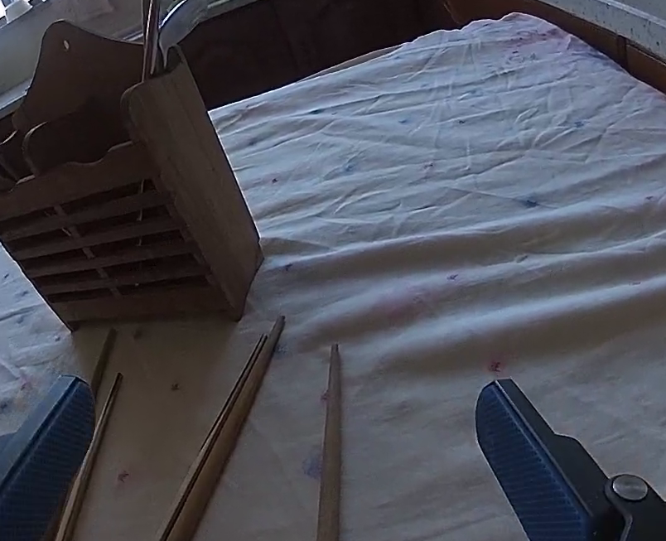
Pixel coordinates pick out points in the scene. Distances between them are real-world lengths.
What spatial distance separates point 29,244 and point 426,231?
0.787 ft

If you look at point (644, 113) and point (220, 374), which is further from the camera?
point (644, 113)

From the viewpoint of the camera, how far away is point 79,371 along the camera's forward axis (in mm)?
286

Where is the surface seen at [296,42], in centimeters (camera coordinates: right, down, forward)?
(-8.6, -59.1, 123.4)

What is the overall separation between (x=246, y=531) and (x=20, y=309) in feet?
0.976

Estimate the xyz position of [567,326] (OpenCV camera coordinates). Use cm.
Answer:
(10.5, 2.6, 21.0)

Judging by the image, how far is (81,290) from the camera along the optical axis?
11.71 inches

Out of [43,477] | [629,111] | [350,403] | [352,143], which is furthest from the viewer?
[352,143]

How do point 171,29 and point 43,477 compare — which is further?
point 171,29

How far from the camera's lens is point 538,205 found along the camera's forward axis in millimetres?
278

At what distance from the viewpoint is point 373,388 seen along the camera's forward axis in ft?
0.723

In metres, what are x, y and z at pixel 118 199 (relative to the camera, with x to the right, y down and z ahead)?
(-0.107, -0.035, 0.240)

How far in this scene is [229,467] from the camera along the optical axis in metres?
0.208

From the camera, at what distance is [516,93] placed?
0.391 m

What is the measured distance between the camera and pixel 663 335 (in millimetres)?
186

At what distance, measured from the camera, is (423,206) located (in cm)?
31.0

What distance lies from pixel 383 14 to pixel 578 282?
117.9 centimetres

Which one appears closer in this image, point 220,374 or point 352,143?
point 220,374

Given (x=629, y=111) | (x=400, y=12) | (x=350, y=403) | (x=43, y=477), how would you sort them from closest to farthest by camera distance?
(x=43, y=477)
(x=350, y=403)
(x=629, y=111)
(x=400, y=12)

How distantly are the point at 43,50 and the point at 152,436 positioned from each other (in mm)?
235

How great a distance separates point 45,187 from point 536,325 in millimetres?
255

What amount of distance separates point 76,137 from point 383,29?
1.150 meters

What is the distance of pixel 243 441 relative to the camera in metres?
0.218
